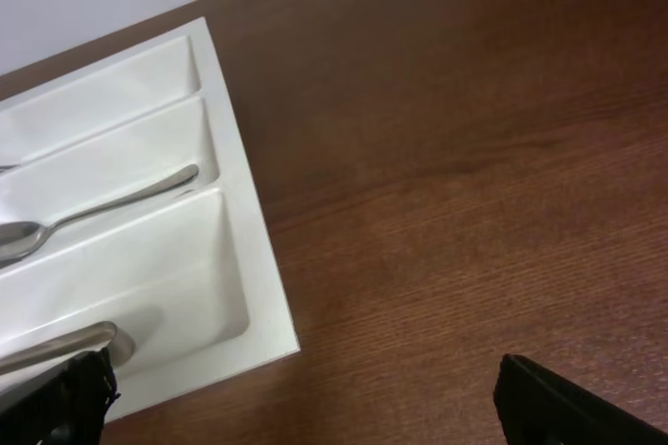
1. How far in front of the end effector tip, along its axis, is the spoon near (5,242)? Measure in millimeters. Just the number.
200
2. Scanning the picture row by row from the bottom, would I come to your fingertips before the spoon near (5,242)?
yes
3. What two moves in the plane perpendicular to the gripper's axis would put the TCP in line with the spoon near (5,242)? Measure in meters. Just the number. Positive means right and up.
-0.225, -0.069
